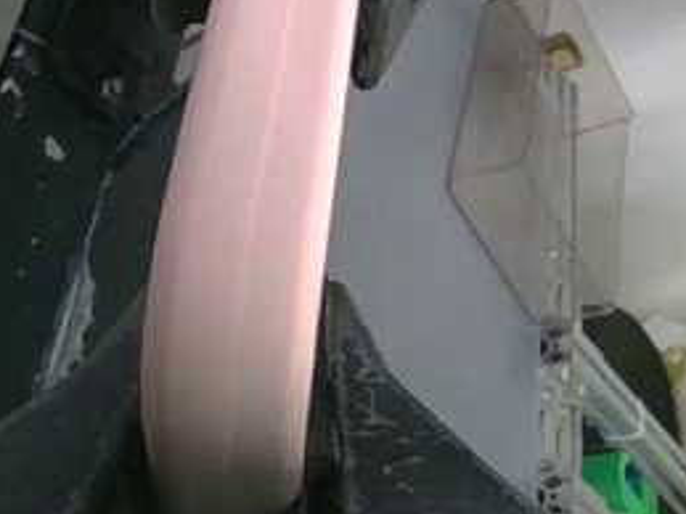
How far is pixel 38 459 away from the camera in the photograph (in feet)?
0.284

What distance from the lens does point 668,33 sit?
3.731ft

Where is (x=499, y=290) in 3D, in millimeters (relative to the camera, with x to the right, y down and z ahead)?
(112, 22, 836)

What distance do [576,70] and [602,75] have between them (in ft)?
0.076

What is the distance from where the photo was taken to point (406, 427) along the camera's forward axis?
0.096 metres

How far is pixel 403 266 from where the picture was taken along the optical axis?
724 millimetres

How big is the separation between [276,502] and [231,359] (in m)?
0.013

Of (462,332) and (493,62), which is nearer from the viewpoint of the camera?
(462,332)

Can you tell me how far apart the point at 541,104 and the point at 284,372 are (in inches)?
35.14

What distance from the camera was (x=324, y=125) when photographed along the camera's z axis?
0.081m

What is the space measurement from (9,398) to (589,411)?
1.922ft

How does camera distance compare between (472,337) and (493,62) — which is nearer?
(472,337)

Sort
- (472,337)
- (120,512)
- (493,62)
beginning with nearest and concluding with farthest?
(120,512)
(472,337)
(493,62)

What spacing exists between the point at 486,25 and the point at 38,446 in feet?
2.846

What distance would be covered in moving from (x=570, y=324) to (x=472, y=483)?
0.831 metres

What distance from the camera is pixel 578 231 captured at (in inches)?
37.86

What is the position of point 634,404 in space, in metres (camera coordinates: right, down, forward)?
(0.239, 0.119, 0.965)

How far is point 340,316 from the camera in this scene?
0.127 m

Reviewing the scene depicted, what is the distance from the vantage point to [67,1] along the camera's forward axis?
1.625 feet

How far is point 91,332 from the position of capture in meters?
0.469

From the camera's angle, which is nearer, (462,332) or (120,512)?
(120,512)

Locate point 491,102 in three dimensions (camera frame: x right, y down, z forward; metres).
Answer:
(0.113, -0.120, 0.879)

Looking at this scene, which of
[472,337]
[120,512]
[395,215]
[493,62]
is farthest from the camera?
[493,62]
